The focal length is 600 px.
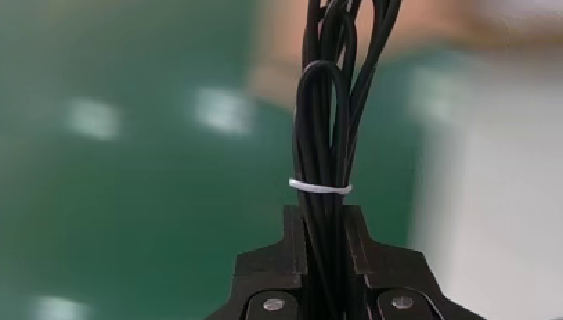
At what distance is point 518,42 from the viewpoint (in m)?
0.499

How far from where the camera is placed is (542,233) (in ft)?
1.503

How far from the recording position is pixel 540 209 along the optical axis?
46.4 cm

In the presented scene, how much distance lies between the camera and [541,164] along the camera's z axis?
470mm

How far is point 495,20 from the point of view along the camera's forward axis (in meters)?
0.496

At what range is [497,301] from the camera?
0.471m

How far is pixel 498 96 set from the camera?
0.507 m

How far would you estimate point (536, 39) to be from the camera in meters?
0.488
